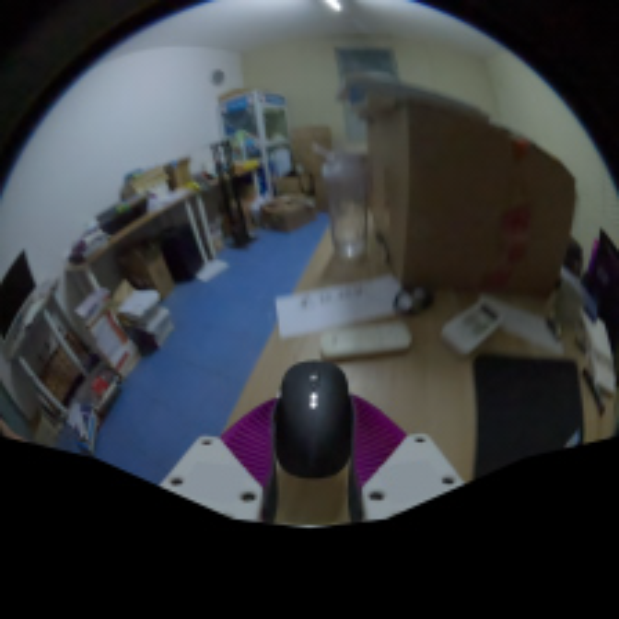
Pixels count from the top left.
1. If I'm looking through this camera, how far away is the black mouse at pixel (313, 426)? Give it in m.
around 0.131 m
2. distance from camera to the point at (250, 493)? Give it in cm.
around 6.7 cm
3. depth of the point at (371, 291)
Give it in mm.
around 401 mm
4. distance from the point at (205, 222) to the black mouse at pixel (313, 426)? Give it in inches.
around 90.1 in
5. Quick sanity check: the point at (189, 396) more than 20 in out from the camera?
yes
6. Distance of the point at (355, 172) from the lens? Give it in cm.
around 36.8 cm
